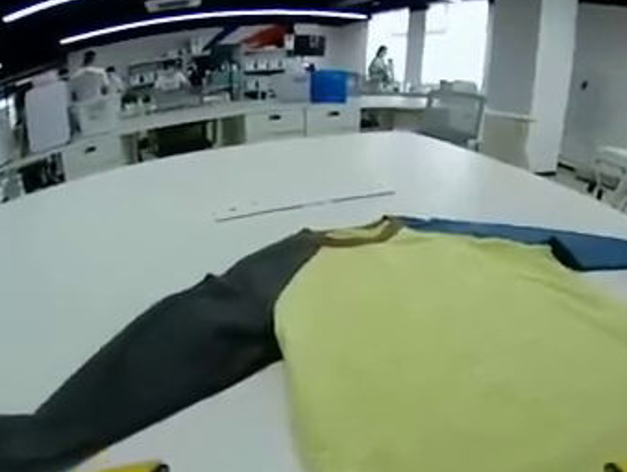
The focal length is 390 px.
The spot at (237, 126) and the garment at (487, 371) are 2.6 metres apart.
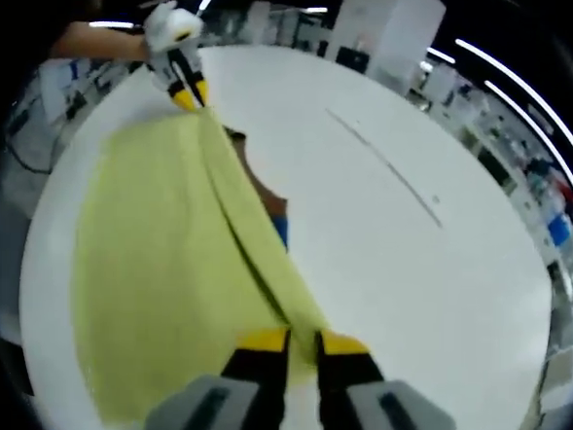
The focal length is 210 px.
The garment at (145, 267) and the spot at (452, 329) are 0.3 metres apart.
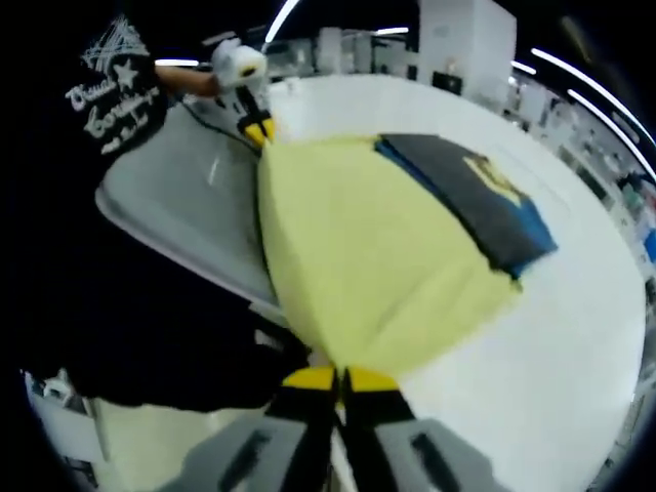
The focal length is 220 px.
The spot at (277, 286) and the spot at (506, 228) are 0.3 metres apart.
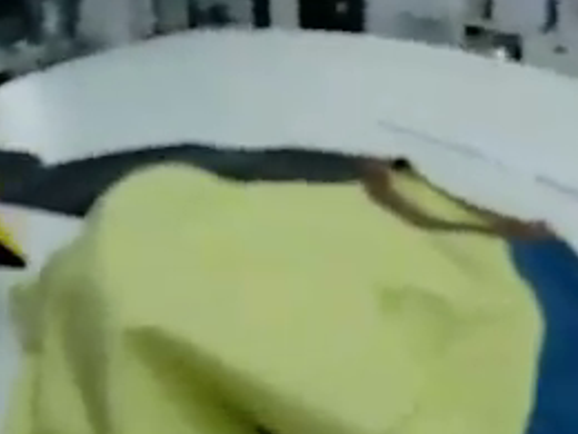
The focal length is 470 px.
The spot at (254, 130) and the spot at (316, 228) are 0.2 metres apart.
